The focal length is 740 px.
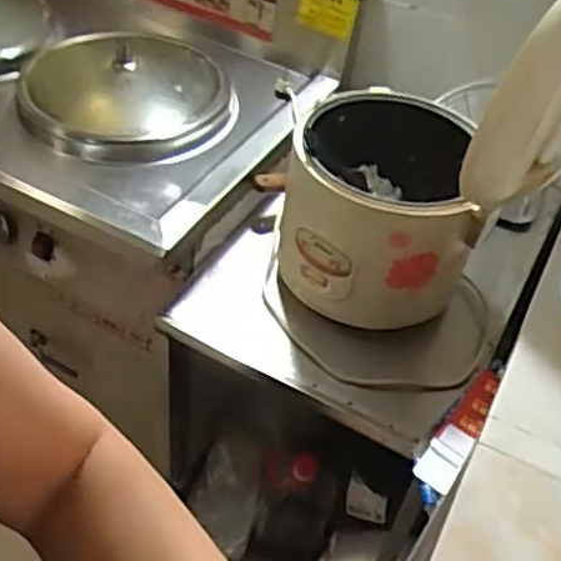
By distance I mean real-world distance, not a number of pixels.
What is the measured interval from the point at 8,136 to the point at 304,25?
0.488 meters

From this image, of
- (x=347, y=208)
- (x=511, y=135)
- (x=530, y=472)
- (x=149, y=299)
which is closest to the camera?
(x=530, y=472)

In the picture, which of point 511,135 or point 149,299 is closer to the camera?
point 511,135

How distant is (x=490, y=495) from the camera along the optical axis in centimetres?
54.4

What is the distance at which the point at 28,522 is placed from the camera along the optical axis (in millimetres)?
378

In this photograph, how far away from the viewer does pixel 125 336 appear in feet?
3.695

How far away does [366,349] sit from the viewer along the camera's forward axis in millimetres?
939

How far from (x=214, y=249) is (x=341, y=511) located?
57.5cm

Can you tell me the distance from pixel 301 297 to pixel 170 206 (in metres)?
0.213

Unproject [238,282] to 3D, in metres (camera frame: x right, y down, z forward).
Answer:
(-0.058, 0.004, 1.005)

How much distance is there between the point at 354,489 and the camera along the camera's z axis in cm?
129.5

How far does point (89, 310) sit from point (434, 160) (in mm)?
550

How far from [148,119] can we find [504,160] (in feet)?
1.786

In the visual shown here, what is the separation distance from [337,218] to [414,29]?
1.858ft

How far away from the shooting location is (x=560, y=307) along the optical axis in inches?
27.52

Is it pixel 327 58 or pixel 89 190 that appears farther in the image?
pixel 327 58

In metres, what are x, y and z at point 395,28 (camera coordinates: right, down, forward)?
(0.192, -0.423, 1.266)

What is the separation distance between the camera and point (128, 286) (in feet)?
3.462

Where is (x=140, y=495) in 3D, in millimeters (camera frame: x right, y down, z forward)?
(-70, 107, 367)

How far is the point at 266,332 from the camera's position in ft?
3.112

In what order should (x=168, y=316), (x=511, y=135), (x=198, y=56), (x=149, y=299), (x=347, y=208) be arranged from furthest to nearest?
(x=198, y=56), (x=149, y=299), (x=168, y=316), (x=347, y=208), (x=511, y=135)

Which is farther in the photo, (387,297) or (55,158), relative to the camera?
(55,158)

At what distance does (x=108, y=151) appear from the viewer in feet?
3.324
